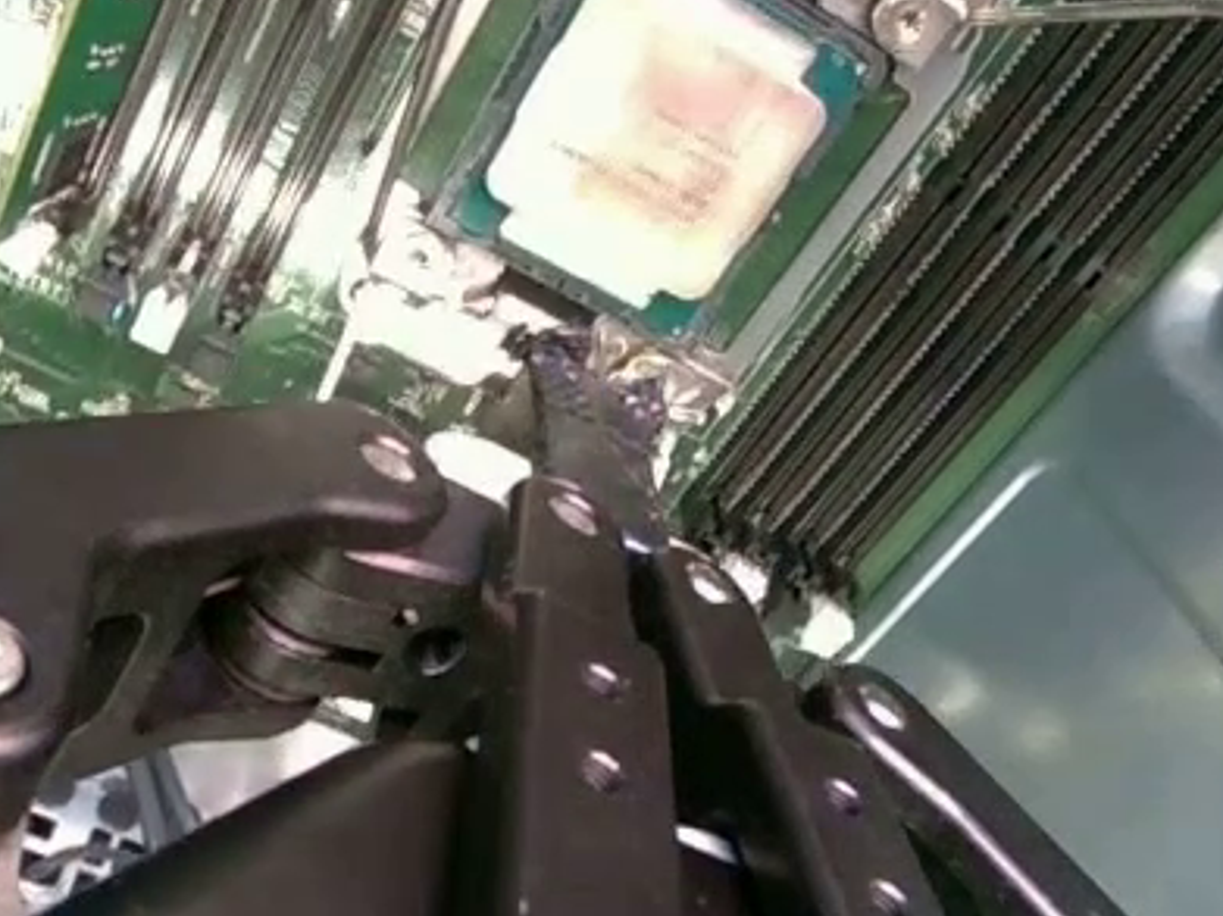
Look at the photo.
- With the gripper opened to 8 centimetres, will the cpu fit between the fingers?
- yes
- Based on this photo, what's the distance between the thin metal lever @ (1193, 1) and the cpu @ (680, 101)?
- 7.0 centimetres
